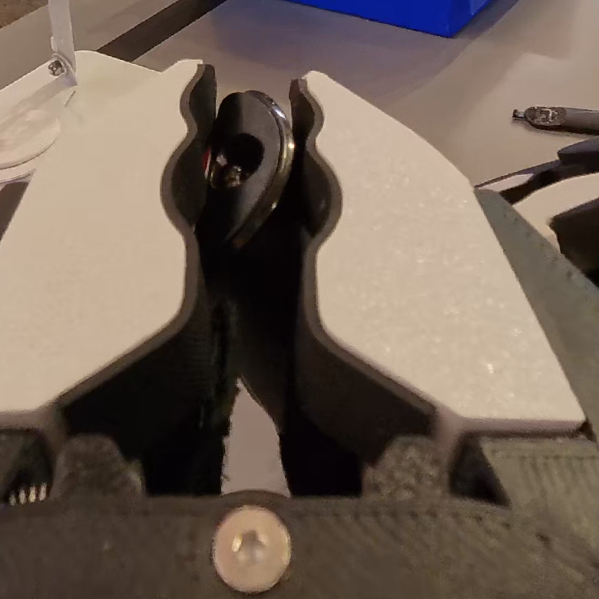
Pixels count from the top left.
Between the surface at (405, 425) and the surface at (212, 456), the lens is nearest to the surface at (405, 425).
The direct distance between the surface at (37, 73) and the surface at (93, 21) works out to 9.8 cm.
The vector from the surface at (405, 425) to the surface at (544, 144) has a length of 32.1 cm.
